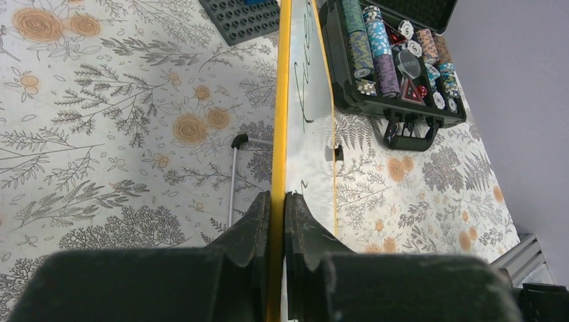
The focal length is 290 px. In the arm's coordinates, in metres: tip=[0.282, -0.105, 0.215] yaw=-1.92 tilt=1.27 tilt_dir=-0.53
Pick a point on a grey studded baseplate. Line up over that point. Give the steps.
Grey studded baseplate: at (243, 21)
Spot straight below the gripper: (190, 236)
Error right in the picture ≈ 0.039 m
Error up in the picture ≈ 0.311 m
Picture right, in the arm's axes = (cos(yaw), sin(yaw)) = (cos(-1.92), sin(-1.92)) = (-0.342, -0.940)
Picture up, in the arm's axes = (-sin(yaw), cos(yaw)) = (0.940, -0.342)
Move = error right × picture right + error up × picture up = 0.039 × (-0.342, -0.940) + 0.311 × (0.940, -0.342) = (0.279, -0.143) m
Target = tip + move = (0.282, -0.105) + (0.279, -0.143) = (0.561, -0.248) m
Length of the move = √(0.279² + (-0.143)²) = 0.314 m
Lined up before the move (within 0.02 m)? 0.314 ≥ 0.02, so no
